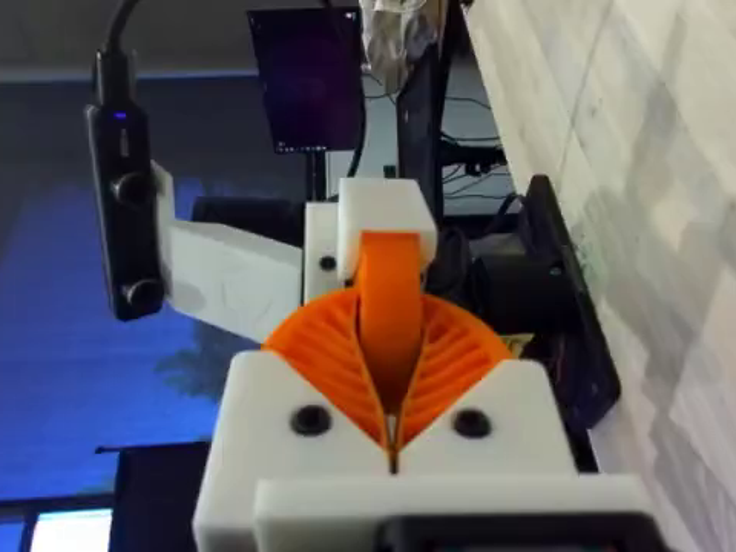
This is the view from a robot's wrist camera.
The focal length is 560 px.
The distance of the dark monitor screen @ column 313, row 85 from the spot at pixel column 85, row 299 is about one hundred forty-five centimetres.
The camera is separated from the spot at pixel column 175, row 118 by three hundred ten centimetres.
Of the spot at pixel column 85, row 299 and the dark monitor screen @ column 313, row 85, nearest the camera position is the dark monitor screen @ column 313, row 85.
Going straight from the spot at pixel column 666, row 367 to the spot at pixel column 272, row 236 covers twenty-three centimetres.
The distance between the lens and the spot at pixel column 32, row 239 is two hundred sixty-five centimetres.
